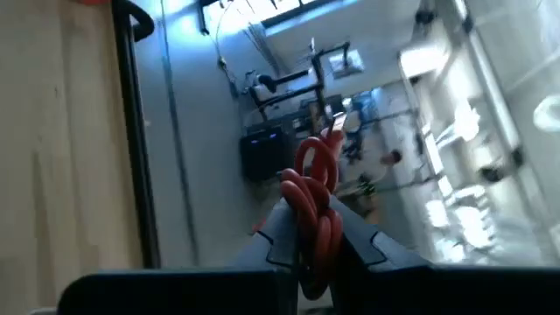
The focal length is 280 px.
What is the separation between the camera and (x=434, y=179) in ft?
12.47

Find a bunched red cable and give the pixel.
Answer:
(312, 206)

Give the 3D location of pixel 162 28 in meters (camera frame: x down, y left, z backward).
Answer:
(-1.096, 1.041, -2.356)

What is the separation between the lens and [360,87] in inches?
172.23

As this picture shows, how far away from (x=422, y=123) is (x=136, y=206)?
13.808 ft

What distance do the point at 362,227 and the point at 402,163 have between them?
415.1 centimetres

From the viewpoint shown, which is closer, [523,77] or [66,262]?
[66,262]

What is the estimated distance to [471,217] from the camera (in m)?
3.63

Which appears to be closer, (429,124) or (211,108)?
(211,108)

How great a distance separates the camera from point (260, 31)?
431.8 centimetres

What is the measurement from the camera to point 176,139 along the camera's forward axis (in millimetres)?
2118

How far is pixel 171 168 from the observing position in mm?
1988

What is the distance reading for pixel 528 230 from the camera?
315.3 cm

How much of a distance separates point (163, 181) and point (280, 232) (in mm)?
1973

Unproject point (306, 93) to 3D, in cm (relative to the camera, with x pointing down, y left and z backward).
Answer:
(-83.9, -26.7, -362.2)

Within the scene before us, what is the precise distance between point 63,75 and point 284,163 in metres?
2.58

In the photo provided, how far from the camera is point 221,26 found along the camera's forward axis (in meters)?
3.62

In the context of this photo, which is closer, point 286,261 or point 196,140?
point 286,261
